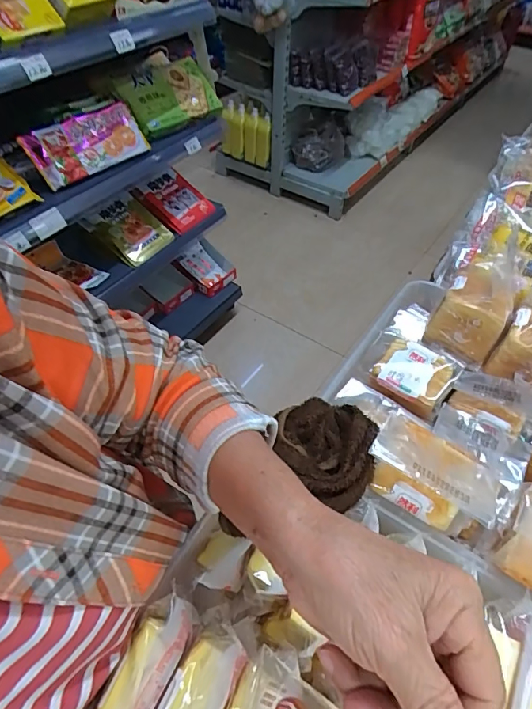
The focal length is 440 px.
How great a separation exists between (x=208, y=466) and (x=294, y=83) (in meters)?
1.26

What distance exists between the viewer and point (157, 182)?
0.98 metres

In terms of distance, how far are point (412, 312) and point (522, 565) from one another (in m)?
0.28

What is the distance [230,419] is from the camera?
278mm

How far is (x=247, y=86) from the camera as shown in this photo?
1228 millimetres

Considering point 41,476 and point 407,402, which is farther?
point 407,402

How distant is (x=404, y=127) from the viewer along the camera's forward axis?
1.69 m

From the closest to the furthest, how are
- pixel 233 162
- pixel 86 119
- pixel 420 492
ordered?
pixel 420 492, pixel 86 119, pixel 233 162

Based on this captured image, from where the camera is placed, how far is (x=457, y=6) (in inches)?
47.31

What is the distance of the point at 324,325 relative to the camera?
5.731 feet

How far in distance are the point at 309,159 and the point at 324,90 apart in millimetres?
345

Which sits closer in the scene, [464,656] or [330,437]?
[464,656]

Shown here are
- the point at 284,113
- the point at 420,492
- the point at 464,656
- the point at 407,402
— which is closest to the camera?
the point at 464,656

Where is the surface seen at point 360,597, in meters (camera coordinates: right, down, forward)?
(0.039, 0.101, 0.185)

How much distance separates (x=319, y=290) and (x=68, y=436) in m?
1.58

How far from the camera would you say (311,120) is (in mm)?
1438

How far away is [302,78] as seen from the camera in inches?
47.51

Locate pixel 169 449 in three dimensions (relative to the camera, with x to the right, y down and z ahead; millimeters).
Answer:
(-64, 62, 293)

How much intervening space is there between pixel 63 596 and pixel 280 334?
1298 millimetres

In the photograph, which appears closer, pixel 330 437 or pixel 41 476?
pixel 41 476

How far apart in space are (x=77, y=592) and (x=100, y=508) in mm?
41

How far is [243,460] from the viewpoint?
25.1 centimetres

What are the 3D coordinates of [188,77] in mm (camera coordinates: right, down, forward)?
(-142, -504, 808)
